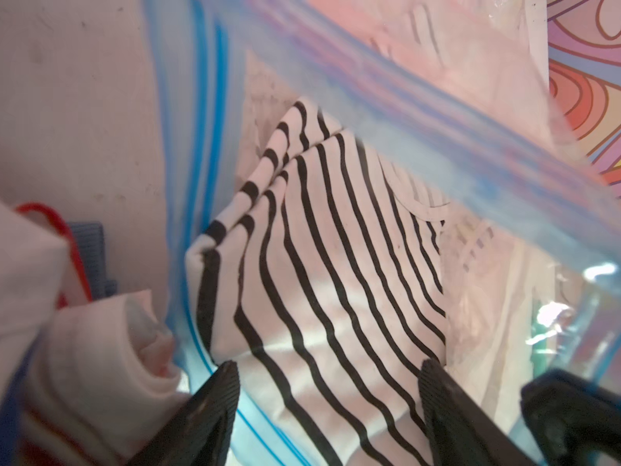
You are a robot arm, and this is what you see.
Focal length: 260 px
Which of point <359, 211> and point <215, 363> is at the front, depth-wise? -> point <215, 363>
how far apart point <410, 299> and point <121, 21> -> 224 mm
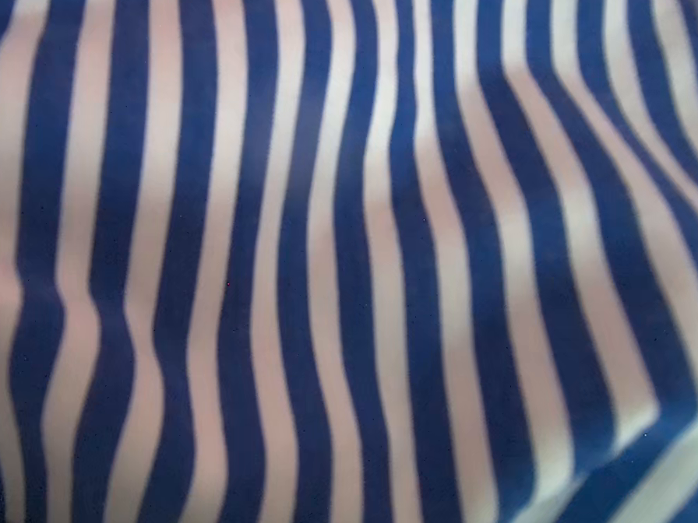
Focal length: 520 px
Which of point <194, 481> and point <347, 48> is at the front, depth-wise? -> point <194, 481>
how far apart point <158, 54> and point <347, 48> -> 36 mm
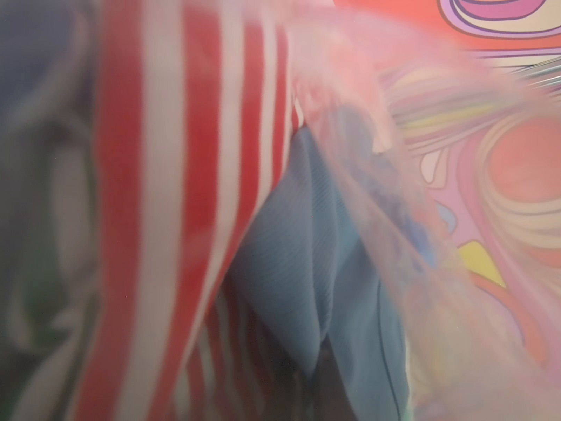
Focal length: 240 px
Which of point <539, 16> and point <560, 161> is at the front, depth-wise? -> point <539, 16>
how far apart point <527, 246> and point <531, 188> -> 104 mm
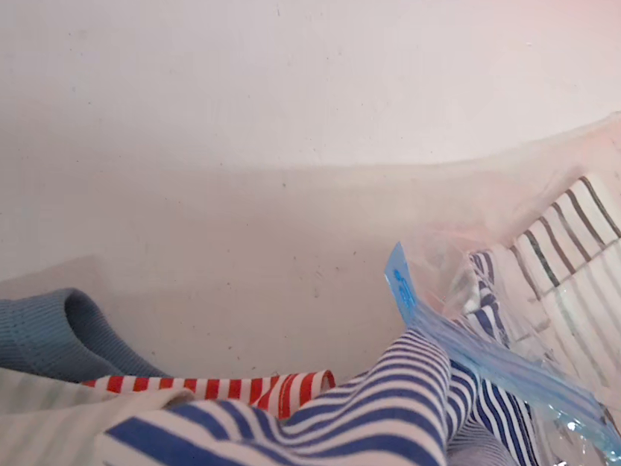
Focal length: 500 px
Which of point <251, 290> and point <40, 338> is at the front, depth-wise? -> point <40, 338>
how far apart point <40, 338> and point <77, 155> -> 100 mm
